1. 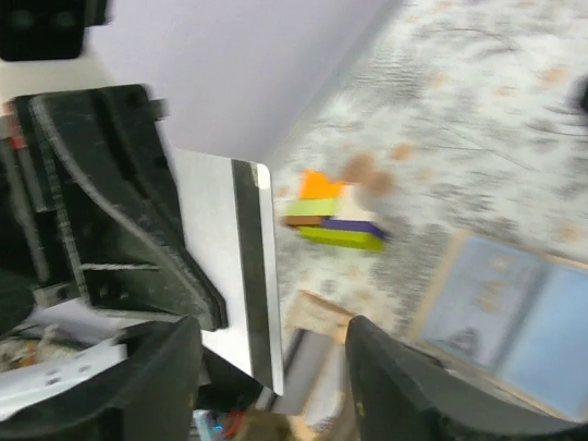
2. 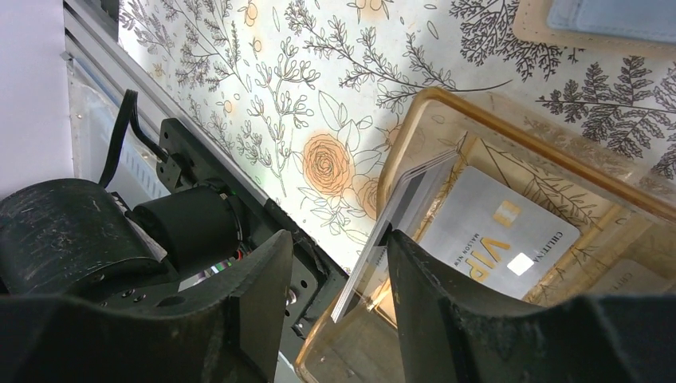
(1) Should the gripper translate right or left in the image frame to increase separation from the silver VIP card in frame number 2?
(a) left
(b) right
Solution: (a) left
